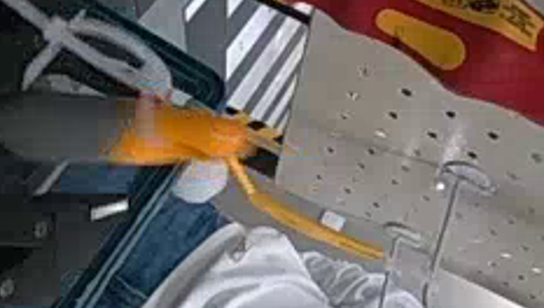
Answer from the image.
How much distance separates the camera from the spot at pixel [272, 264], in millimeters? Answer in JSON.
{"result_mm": 913}
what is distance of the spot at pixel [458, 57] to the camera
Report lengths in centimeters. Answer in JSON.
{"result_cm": 12.9}
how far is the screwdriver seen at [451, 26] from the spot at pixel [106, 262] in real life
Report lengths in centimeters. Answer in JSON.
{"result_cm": 13.7}
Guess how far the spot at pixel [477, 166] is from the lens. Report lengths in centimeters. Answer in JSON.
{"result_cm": 32.5}
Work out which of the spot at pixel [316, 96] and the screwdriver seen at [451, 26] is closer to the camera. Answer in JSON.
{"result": "screwdriver seen at [451, 26]"}
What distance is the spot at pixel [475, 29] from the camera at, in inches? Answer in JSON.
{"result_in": 4.9}
